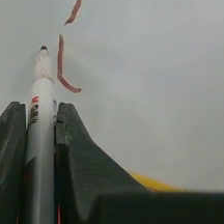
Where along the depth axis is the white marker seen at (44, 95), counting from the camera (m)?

0.148 m or so.

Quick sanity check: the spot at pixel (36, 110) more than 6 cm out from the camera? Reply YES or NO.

YES

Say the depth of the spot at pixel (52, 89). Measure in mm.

157 mm from the camera.

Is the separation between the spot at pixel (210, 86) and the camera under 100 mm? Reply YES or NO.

NO

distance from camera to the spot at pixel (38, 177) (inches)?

Around 4.3 in.

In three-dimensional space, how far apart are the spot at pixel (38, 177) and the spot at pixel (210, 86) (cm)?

Around 12.1 cm, point to point.

